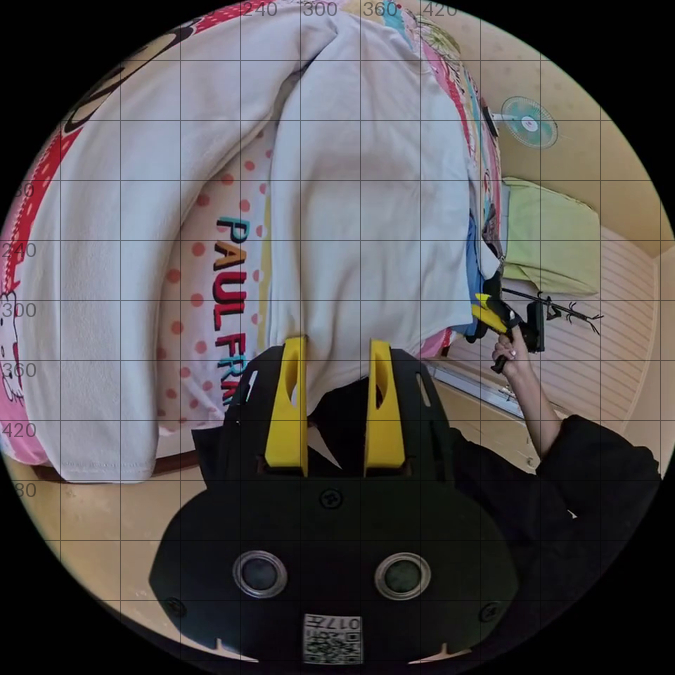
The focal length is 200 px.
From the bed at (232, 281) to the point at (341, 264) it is 8.4 cm.
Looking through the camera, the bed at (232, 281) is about 10.4 cm away.
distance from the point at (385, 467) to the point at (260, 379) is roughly 6.7 cm
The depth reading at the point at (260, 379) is 8.9 cm.
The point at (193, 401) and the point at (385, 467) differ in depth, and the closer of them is the point at (385, 467).
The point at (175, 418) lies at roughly 10.3 cm from the camera.
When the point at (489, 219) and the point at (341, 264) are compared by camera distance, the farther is the point at (489, 219).
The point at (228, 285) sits 10.3 cm from the camera.
